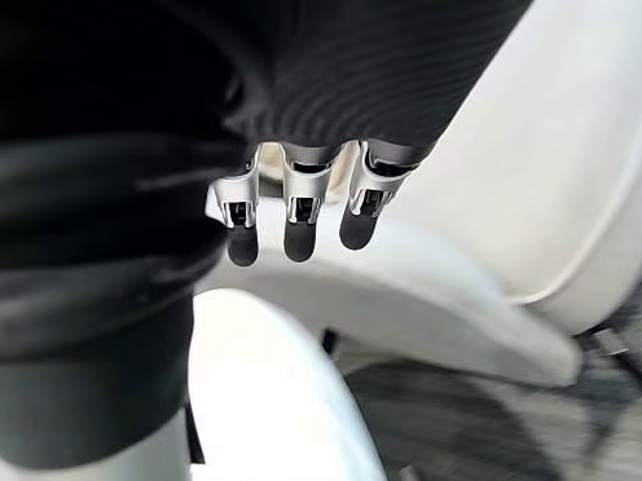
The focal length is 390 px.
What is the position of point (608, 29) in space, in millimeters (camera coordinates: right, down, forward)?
(234, -172, 358)

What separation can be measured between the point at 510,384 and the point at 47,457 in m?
0.726

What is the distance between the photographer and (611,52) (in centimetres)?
35.3

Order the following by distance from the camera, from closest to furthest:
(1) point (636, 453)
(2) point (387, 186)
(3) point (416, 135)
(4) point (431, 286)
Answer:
(3) point (416, 135) < (2) point (387, 186) < (4) point (431, 286) < (1) point (636, 453)

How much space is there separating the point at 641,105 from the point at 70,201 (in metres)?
0.431

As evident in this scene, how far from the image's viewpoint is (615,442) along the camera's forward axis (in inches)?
20.59

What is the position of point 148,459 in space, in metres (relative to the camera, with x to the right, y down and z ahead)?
(-0.027, 0.034, 0.055)

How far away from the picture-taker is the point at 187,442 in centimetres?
6.6

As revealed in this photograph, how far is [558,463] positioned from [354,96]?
0.676 m

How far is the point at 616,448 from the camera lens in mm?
520

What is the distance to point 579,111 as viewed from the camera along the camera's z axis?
348 mm

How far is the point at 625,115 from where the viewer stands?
34.6cm

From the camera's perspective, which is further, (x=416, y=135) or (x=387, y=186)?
(x=387, y=186)

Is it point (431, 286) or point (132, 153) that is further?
point (431, 286)

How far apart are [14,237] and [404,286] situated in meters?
0.303

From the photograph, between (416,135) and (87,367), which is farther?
(416,135)

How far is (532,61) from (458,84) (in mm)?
373

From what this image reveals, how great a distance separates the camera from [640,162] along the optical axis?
1.150 ft

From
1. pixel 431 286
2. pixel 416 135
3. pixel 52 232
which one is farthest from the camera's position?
pixel 431 286

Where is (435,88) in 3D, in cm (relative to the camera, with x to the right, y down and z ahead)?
(2.0, -2.6, 7.3)

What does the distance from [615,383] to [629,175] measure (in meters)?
0.352

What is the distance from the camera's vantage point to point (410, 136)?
91mm

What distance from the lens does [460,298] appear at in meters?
0.337
